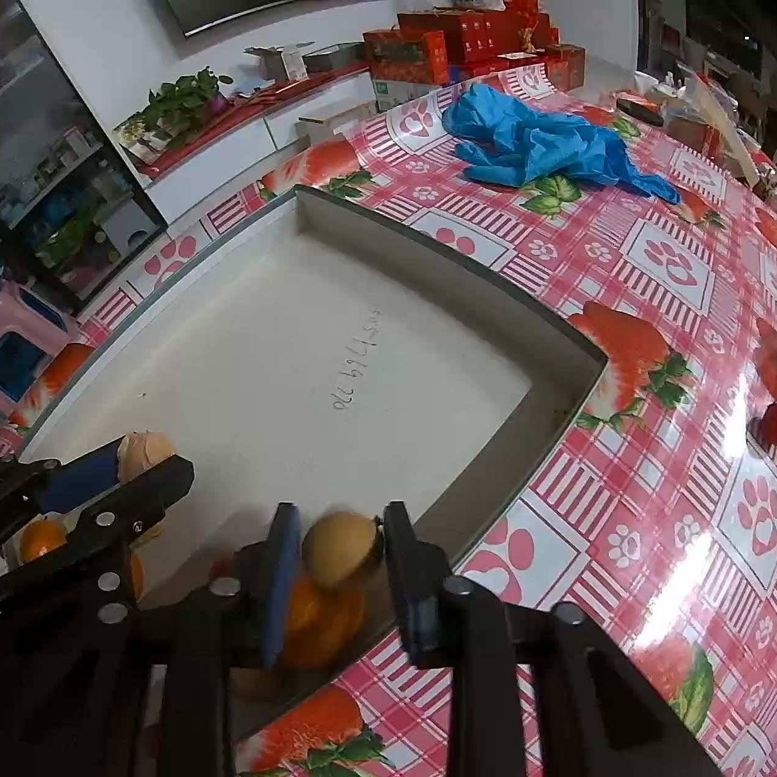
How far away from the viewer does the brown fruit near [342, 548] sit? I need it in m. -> 0.100
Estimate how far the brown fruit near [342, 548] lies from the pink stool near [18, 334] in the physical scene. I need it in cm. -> 115.6
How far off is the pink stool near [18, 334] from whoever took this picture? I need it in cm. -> 76.2
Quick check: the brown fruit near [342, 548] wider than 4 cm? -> no
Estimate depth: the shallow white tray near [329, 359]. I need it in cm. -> 18.8
